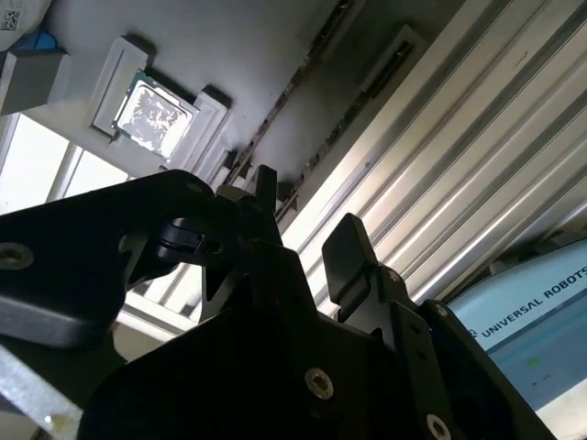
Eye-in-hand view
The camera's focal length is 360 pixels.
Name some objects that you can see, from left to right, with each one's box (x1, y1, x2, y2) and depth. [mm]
1. gray block: [0, 50, 67, 116], 177 mm
2. blue plastic object: [15, 28, 58, 50], 184 mm

